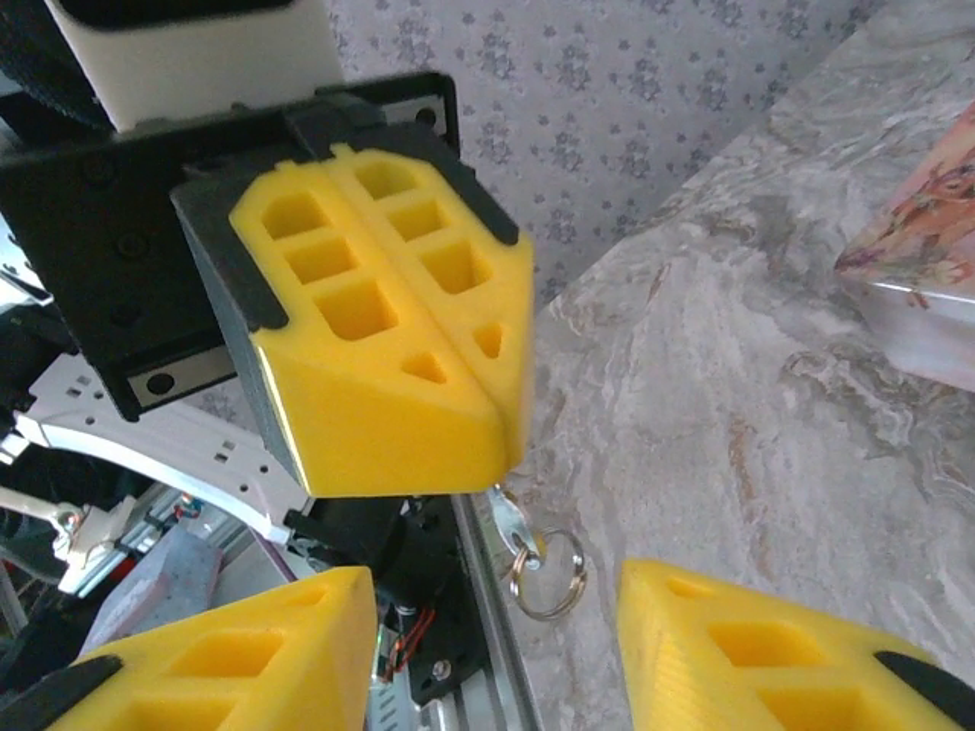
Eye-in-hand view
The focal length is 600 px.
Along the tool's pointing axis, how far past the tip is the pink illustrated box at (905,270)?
Estimated 21.6 cm.
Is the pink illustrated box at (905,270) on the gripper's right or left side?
Easy: right.
